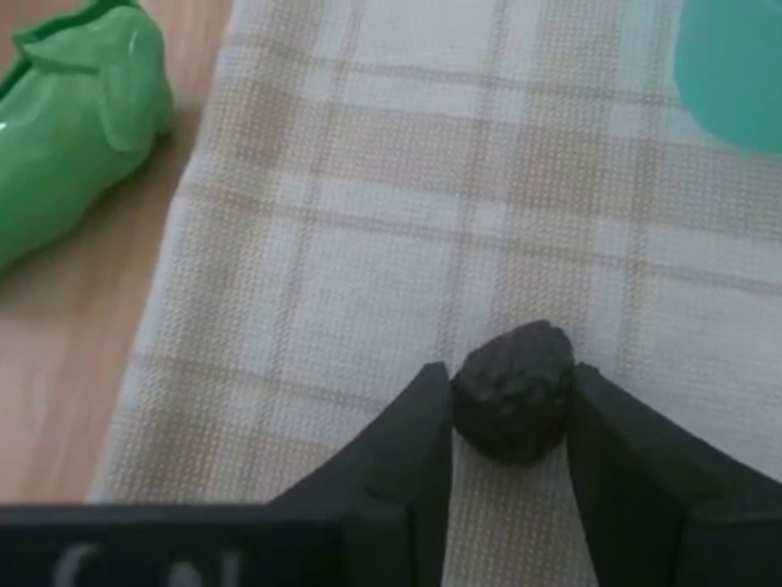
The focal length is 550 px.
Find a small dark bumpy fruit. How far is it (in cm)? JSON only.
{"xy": [514, 377], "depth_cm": 10.5}
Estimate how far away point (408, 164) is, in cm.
12.5
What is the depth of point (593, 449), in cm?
8.8
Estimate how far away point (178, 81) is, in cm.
14.6
